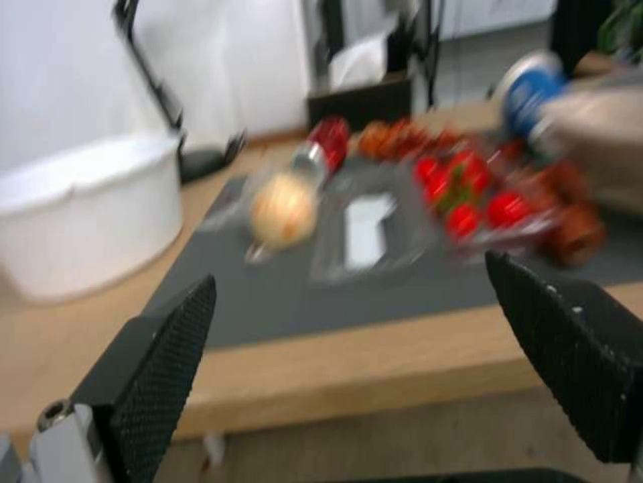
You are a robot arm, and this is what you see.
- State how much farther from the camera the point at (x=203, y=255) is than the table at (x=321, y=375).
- 16.1 cm
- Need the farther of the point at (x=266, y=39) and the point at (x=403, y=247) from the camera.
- the point at (x=266, y=39)
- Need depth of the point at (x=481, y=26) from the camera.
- 230.1 cm
